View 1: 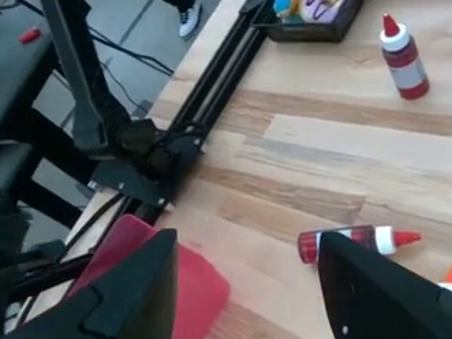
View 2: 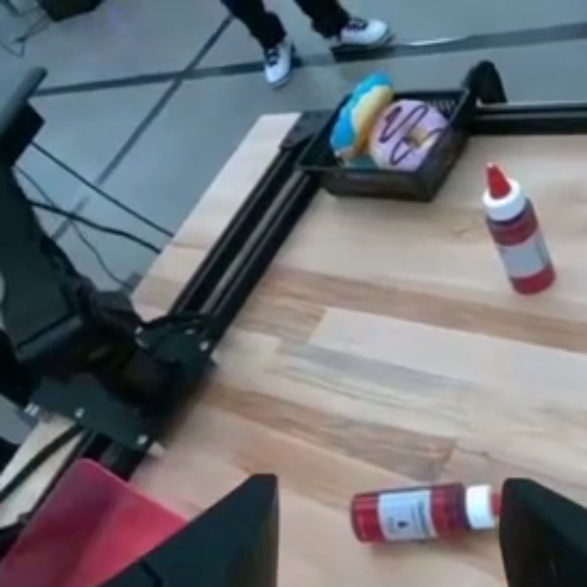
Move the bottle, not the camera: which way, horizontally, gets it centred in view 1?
left
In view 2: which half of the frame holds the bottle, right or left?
right
